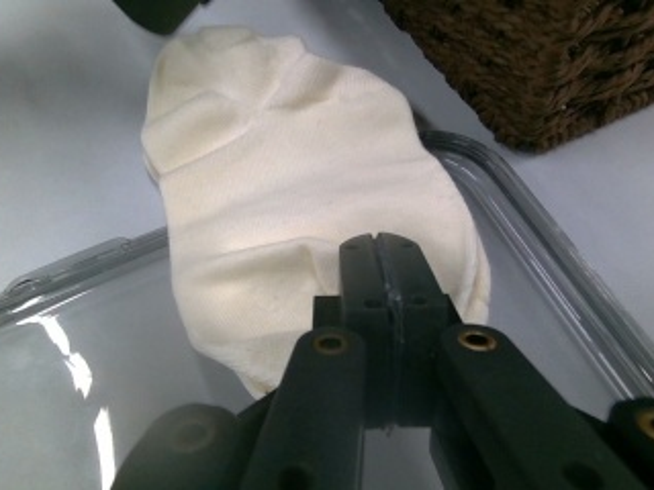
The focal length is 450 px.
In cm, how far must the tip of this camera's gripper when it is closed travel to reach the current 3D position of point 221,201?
4.5

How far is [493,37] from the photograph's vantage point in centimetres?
13.5

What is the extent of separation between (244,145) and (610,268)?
11.5 centimetres

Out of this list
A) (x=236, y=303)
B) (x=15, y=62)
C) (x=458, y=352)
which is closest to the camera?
(x=458, y=352)

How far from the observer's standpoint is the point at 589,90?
13.3 centimetres

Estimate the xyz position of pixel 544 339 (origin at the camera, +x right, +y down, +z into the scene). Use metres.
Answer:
(0.060, 0.026, 0.122)

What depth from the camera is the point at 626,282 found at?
12.7cm

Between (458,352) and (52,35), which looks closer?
(458,352)

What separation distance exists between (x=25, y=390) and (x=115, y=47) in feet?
0.514

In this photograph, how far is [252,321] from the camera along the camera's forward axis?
99 mm

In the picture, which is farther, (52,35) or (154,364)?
(52,35)

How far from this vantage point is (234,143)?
0.134 meters

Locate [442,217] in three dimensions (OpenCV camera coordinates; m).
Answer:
(0.027, -0.006, 0.102)

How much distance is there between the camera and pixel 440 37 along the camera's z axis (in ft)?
0.534

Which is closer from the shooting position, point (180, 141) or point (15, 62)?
point (180, 141)

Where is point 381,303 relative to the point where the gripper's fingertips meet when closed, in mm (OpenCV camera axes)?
(-3, 3, -40)

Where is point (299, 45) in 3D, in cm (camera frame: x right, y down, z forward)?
(-0.9, -6.8, 15.1)

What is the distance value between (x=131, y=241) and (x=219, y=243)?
0.196 feet

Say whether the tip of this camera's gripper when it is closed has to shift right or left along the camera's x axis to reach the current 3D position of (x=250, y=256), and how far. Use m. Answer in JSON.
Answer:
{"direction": "left", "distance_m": 0.029}

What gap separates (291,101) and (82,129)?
0.102 metres

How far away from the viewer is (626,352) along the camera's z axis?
0.116 m

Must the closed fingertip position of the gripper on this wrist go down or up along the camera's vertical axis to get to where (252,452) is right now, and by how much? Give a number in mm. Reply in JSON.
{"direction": "down", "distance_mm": 18}

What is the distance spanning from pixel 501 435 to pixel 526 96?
11.3 cm

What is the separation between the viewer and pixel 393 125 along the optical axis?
129 mm

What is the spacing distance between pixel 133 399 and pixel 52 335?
37mm

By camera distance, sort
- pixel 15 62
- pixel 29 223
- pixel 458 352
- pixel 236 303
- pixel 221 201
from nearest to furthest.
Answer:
pixel 458 352 → pixel 236 303 → pixel 221 201 → pixel 29 223 → pixel 15 62

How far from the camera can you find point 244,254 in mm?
103
